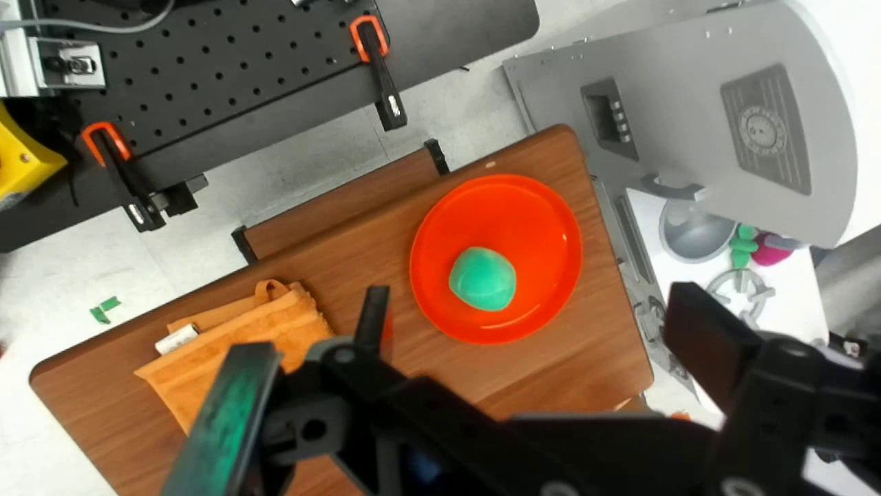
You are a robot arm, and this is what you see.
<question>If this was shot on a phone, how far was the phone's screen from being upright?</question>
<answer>~71 degrees</answer>
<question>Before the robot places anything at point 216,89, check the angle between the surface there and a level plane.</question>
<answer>~1 degree</answer>
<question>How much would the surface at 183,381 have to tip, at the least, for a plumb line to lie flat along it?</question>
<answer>~85 degrees</answer>
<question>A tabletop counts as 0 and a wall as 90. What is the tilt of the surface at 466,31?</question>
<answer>~2 degrees</answer>
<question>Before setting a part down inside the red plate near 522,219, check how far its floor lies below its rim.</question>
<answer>~1.2 centimeters</answer>
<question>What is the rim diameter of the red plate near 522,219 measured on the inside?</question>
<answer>~17.3 centimeters</answer>
